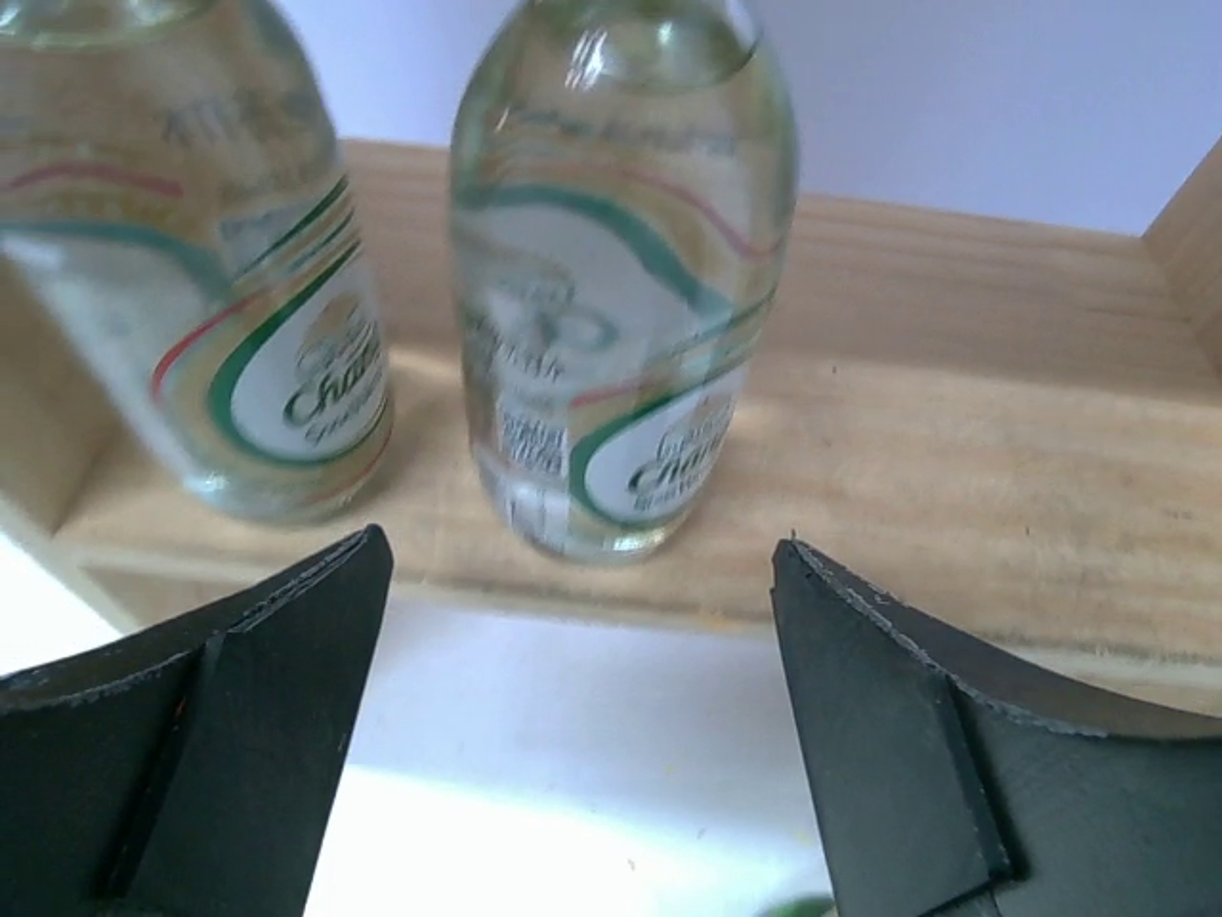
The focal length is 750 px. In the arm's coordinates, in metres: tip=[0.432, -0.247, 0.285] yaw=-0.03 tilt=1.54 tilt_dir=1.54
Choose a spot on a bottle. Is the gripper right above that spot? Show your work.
Bottle: at (625, 144)
Spot straight below the gripper: (529, 833)
Gap right in the image ≈ 0.000 m
Gap up in the image ≈ 0.032 m
Image right, in the arm's axes = (cos(yaw), sin(yaw)) = (cos(-0.03), sin(-0.03)) = (1.000, -0.030)
Image up, in the arm's axes = (-sin(yaw), cos(yaw)) = (0.030, 1.000)
Move = gap right × image right + gap up × image up = 0.000 × (1.000, -0.030) + 0.032 × (0.030, 1.000) = (0.001, 0.032) m
New position = tip + move = (0.432, -0.247) + (0.001, 0.032) = (0.433, -0.215) m
Distance to move = √(0.001² + 0.032²) = 0.032 m
Lined up (within 0.02 m)? 0.032 ≥ 0.02, so no
